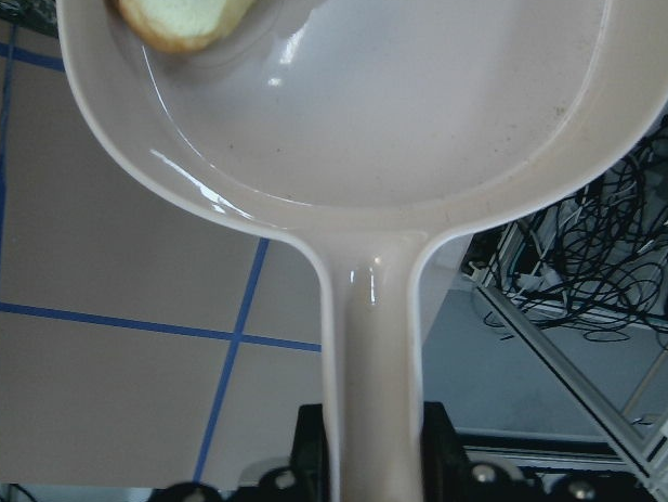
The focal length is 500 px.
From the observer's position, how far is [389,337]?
0.141 meters

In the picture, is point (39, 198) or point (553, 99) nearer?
point (553, 99)

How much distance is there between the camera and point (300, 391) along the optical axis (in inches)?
24.06

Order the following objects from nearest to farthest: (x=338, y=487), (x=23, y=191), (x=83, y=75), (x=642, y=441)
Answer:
(x=338, y=487)
(x=83, y=75)
(x=23, y=191)
(x=642, y=441)

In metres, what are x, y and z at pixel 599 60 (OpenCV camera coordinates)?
(0.097, -0.070, 0.184)

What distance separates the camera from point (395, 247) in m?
0.149

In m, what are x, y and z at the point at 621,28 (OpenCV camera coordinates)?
(0.103, -0.079, 0.179)

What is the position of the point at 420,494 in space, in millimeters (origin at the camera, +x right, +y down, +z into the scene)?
(22, 62, 127)

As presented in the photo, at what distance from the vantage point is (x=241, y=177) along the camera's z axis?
195 mm

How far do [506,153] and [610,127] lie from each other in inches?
1.39

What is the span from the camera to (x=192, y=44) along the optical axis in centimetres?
19.7

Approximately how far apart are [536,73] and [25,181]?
1.390ft

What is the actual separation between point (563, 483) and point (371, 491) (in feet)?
0.156

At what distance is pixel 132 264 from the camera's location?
49.0 cm

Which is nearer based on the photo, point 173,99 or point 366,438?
point 366,438

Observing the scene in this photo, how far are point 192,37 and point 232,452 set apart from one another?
0.551 m

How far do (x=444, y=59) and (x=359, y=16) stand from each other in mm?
38

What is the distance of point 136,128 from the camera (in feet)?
0.589

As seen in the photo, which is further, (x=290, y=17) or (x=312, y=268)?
(x=312, y=268)

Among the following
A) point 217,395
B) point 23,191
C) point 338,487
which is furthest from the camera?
point 217,395

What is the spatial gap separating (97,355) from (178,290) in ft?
0.365

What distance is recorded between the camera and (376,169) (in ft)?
0.645

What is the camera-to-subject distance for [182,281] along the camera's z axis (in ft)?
1.675
